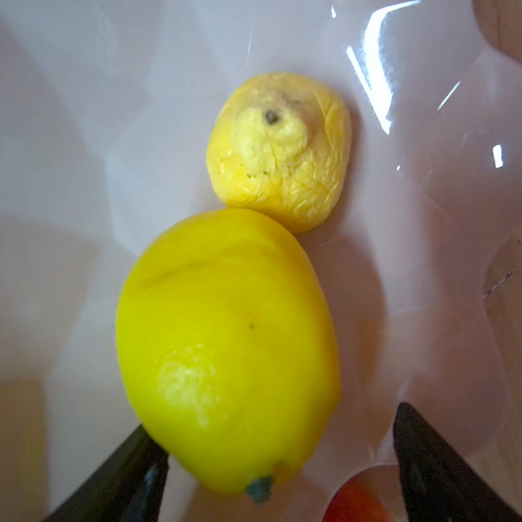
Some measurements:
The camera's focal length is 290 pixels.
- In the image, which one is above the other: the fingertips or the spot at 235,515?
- the fingertips
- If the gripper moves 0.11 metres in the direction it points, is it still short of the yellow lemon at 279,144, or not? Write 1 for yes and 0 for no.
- 0
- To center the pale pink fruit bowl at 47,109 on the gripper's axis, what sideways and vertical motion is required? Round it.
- 0.10 metres left; 0.08 metres up
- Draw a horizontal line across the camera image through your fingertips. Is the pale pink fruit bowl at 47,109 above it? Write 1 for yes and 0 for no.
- 1
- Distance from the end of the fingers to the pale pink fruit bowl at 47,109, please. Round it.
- 0.14 metres
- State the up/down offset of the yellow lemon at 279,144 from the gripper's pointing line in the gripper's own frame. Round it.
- 0.07 metres up
